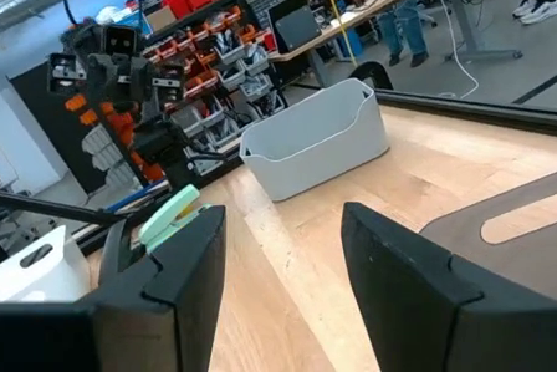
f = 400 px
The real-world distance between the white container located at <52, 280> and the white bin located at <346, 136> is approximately 42.1 cm.
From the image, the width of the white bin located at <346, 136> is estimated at 17.8 cm.
